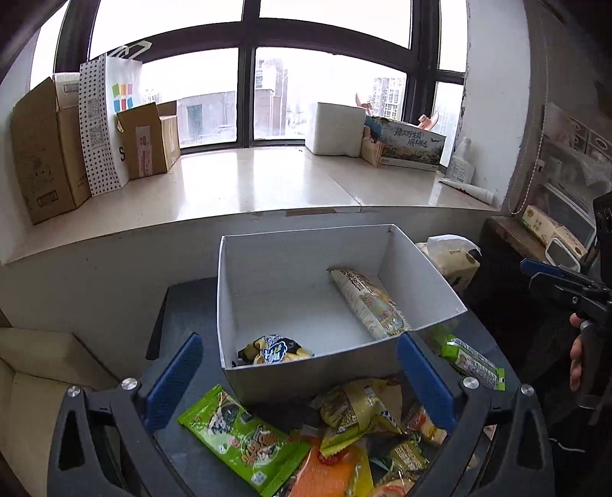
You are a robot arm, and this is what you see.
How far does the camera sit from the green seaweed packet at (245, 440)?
Around 19.8 centimetres.

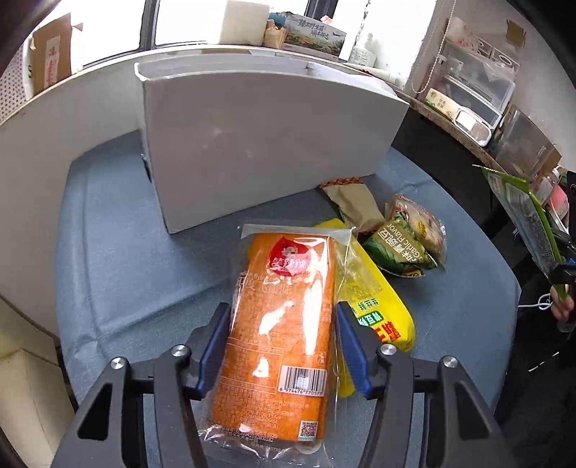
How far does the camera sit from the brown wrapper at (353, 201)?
Around 21.2 centimetres.

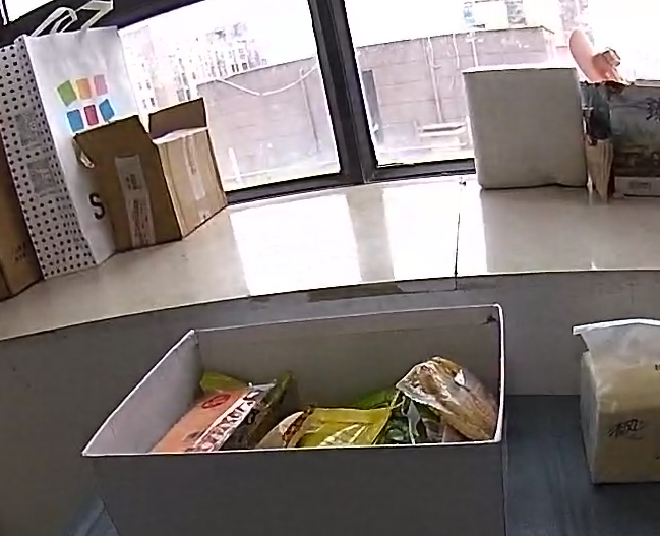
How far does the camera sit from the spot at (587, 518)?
Around 40.7 centimetres.

